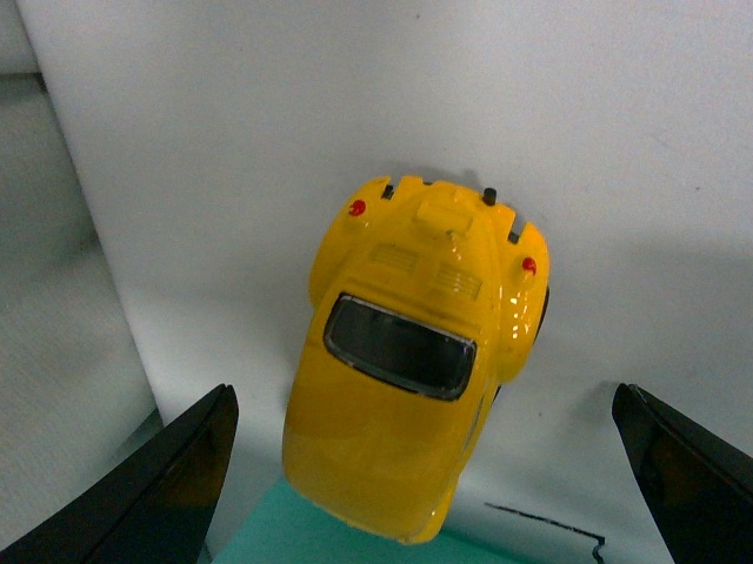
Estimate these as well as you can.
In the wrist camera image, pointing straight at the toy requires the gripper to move up.
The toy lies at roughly 3in from the camera.
